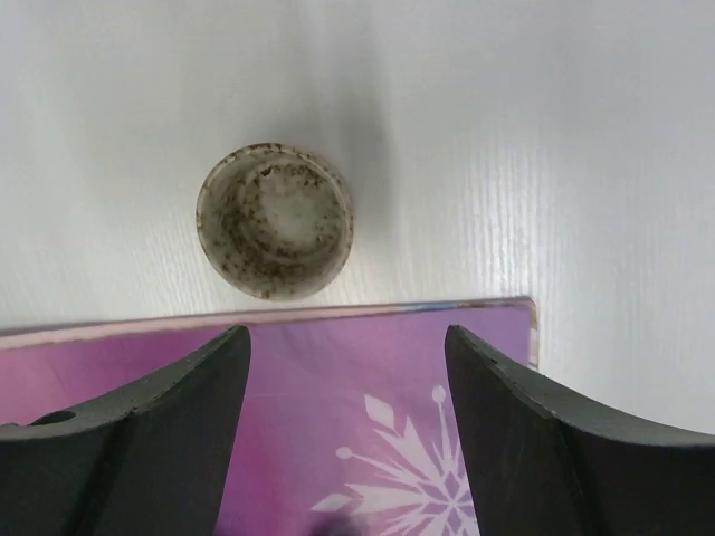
<question>Looking at this photo, what's the depth of the spot at (688, 422)?</question>
<answer>0.257m</answer>
<question>The spot at (631, 403) — depth?</question>
<answer>0.255m</answer>
<question>The spot at (76, 239) is how far from the camera?</question>
<answer>0.246m</answer>
<question>What is the distance between the camera and the spot at (447, 303)?</question>
<answer>0.242m</answer>
<question>Quick one: depth of the spot at (474, 165)?</question>
<answer>0.218m</answer>
<question>Which is further off, the spot at (554, 125) or the spot at (484, 515)?</question>
<answer>the spot at (554, 125)</answer>
<question>The spot at (688, 422) is how far from the spot at (484, 515)?</question>
<answer>0.227m</answer>
